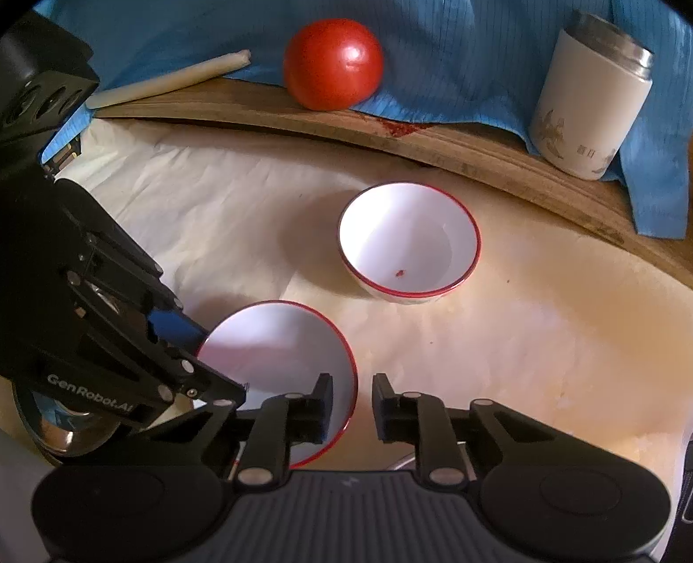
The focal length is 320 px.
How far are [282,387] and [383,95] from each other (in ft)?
0.674

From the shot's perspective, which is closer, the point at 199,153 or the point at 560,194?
the point at 560,194

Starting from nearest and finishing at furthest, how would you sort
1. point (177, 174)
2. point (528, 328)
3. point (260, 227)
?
point (528, 328)
point (260, 227)
point (177, 174)

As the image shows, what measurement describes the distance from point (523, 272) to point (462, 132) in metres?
0.103

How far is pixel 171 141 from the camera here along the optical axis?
315mm

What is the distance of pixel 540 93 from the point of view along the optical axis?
17.1 centimetres

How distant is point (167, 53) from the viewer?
255mm

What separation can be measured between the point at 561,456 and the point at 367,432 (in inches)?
4.94

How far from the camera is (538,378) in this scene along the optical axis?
0.564 ft

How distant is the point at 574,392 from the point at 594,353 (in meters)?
0.033

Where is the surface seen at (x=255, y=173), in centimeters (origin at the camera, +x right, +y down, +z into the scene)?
(-8.0, -9.6, 27.0)

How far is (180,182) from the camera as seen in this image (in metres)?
0.279

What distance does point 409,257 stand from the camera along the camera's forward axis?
0.212 meters

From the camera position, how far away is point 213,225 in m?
0.246

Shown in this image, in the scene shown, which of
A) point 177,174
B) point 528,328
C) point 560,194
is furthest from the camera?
point 177,174

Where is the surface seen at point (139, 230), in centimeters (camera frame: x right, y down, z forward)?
(-19.0, -5.0, 25.3)

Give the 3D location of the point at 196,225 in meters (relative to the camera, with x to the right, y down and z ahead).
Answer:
(-0.124, -0.048, 0.248)

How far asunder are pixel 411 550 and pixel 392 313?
0.167 metres

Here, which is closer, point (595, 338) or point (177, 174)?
point (595, 338)

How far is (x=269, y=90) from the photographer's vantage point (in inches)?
9.28

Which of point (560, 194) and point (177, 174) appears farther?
point (177, 174)

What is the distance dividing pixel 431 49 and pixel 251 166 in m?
0.182

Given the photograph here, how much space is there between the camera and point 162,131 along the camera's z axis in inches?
12.75
